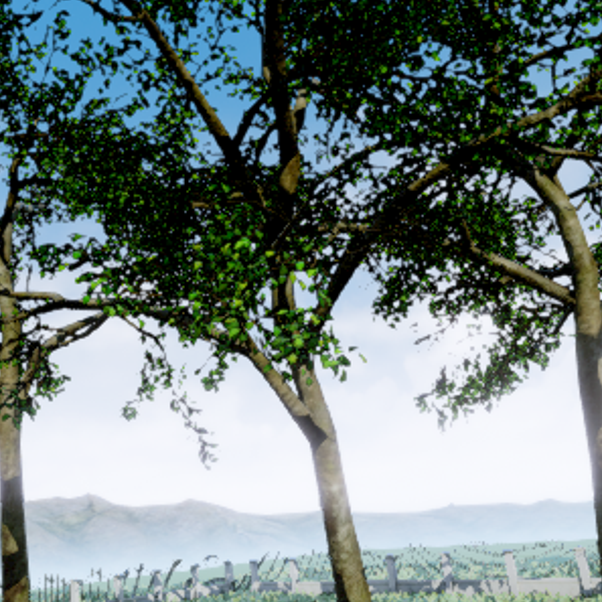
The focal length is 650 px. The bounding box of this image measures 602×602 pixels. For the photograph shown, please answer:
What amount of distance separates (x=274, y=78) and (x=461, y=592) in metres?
28.6

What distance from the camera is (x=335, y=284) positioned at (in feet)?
48.0

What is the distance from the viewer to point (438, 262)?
1891cm

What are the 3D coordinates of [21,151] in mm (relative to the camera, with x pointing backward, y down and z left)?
(-25719, -6148, 11688)

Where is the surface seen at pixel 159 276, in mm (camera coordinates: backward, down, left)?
(-10756, -382, 2471)

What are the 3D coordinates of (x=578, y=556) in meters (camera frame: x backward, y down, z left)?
(-31.11, 11.73, -12.19)

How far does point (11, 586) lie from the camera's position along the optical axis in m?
21.8

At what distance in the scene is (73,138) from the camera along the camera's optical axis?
80.5 feet

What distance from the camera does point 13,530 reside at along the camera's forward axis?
73.2 ft

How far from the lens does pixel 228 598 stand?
37.6 metres

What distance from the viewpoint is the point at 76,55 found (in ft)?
77.0

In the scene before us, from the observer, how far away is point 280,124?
50.6 feet

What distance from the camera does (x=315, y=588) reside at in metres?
38.4

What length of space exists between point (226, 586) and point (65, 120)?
31425 millimetres
